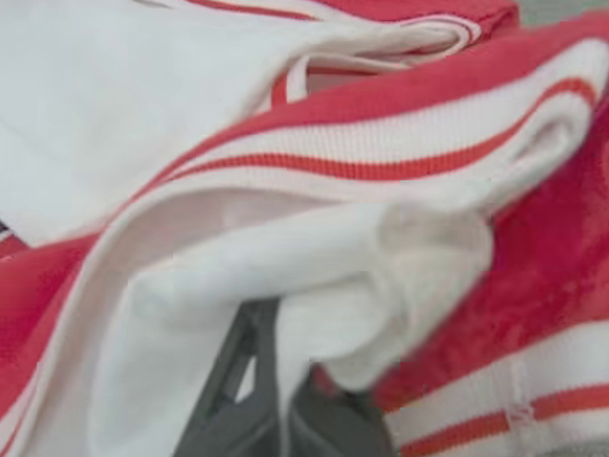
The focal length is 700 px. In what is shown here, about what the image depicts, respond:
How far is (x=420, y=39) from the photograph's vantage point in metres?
0.184

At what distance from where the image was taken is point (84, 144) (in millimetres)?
160

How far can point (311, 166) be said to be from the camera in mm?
114

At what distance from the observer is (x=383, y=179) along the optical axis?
4.34 inches

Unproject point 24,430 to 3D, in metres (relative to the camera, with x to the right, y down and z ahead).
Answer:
(-0.050, 0.036, 0.121)

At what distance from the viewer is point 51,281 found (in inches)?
5.33

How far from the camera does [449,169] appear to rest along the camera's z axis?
0.109 metres

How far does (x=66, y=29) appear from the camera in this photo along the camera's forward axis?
19.7 cm

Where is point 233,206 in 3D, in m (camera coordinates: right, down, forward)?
(-0.012, -0.004, 0.116)

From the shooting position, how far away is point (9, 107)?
6.75 inches

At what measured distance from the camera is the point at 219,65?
6.84 inches

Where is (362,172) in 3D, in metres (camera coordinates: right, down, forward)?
(0.009, -0.009, 0.112)
